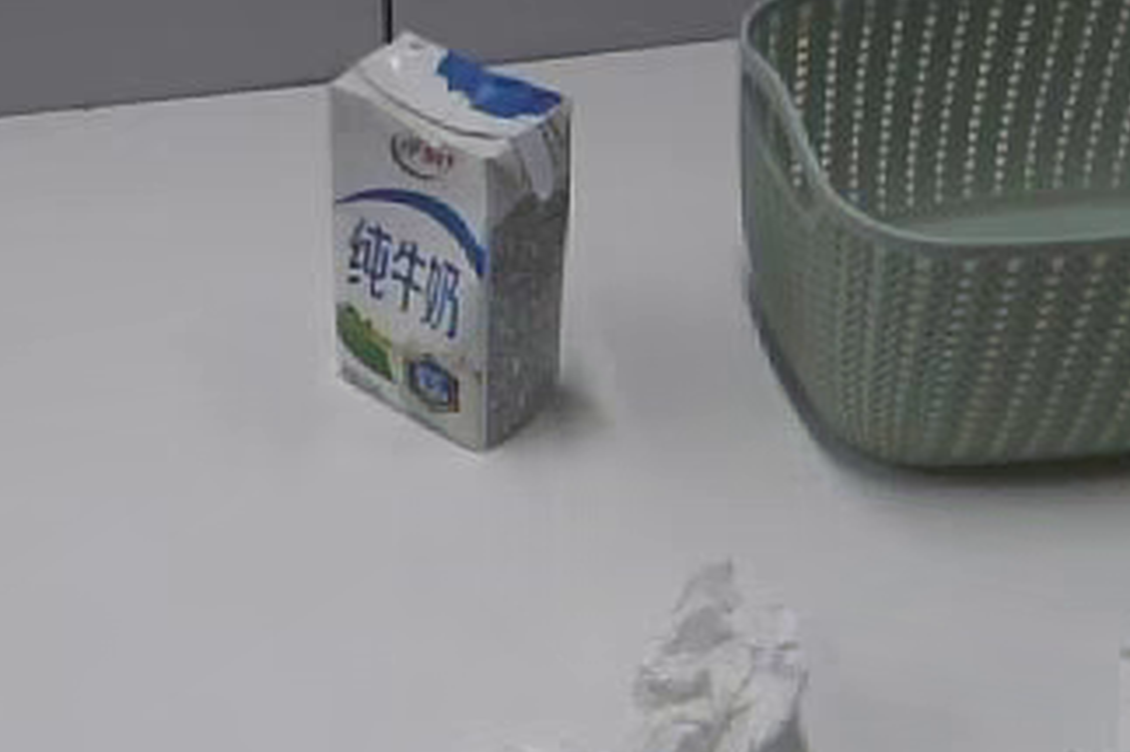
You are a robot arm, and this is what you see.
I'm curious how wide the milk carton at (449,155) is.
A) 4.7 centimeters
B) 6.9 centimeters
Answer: B
